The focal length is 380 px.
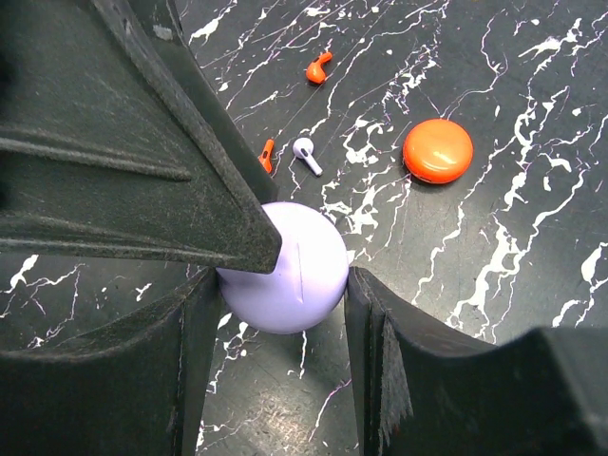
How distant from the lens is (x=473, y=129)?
0.29m

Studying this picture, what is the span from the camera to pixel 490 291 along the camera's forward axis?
0.843ft

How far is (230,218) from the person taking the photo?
4.00 inches

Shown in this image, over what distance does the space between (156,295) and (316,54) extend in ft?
0.79

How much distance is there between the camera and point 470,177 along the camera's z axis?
28.1 cm

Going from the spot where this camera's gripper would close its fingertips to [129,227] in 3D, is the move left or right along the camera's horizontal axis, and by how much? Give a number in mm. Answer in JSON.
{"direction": "left", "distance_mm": 38}

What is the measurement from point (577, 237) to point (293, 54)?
0.27 metres

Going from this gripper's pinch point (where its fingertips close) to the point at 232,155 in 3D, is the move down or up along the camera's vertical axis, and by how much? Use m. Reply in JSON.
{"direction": "up", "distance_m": 0.046}

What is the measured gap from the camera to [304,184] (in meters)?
0.29

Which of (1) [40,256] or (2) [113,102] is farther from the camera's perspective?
(1) [40,256]

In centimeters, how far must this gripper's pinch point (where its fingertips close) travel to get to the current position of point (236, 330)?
13.5

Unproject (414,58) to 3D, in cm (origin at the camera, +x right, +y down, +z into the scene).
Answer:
(9.3, -14.7, 31.5)

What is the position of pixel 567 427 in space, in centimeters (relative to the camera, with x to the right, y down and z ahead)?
(2.6, 1.9, 3.6)

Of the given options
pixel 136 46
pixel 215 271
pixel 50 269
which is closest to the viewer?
pixel 136 46

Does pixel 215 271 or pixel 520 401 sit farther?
pixel 215 271

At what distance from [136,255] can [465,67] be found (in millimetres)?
311

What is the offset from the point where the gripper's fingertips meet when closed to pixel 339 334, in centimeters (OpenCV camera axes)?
(3.2, 5.5, 10.9)

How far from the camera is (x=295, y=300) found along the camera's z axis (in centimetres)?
13.2

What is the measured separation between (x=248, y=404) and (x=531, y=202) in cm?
24.7

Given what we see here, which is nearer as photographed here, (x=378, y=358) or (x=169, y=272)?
(x=378, y=358)

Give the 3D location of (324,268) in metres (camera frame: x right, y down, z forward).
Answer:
(0.007, 0.013, 0.131)

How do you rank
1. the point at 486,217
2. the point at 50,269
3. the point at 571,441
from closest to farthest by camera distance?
the point at 571,441
the point at 486,217
the point at 50,269

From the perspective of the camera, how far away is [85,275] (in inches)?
11.38

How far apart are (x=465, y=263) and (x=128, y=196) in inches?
9.23

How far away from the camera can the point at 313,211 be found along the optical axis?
137mm

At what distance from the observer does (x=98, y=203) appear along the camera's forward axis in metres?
0.09

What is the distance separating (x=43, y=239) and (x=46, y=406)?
1.93 inches
